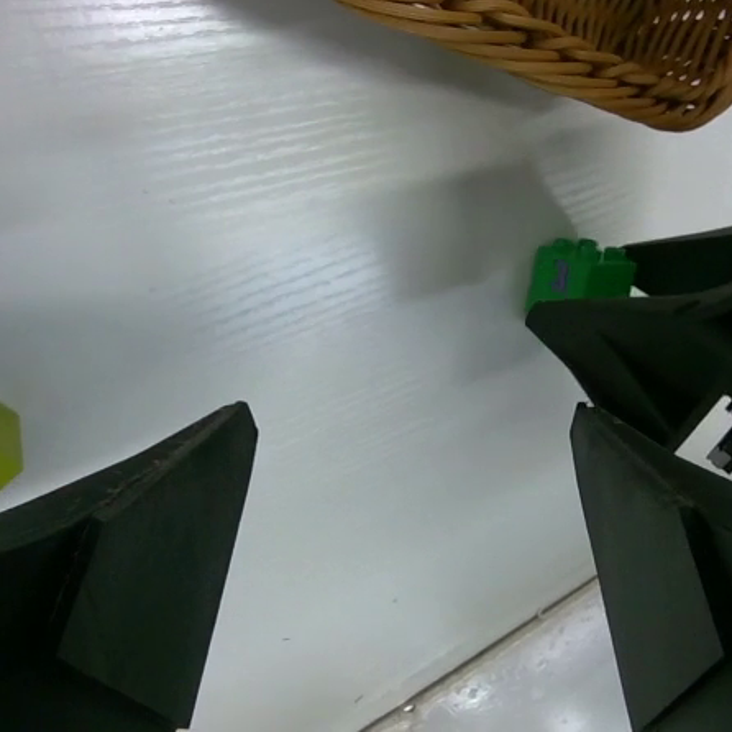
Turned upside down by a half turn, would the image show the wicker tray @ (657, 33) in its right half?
no

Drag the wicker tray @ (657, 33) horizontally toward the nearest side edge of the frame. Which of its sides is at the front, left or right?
right

